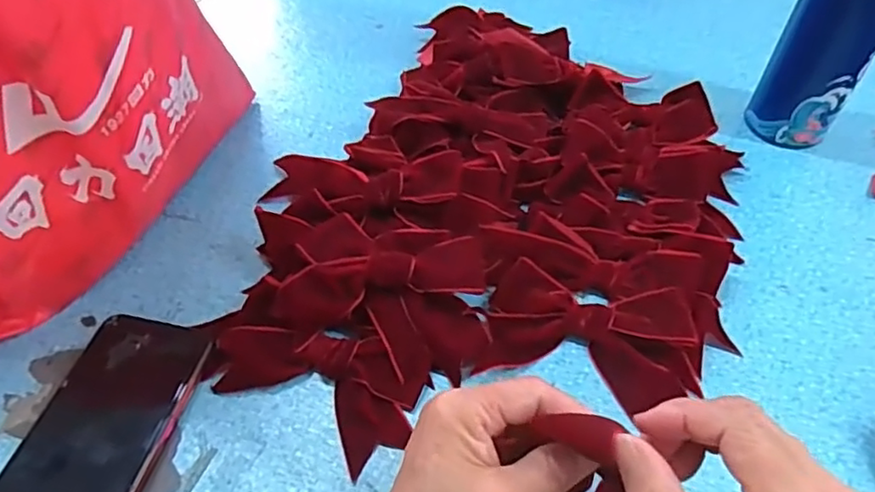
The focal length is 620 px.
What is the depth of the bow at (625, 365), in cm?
37.9
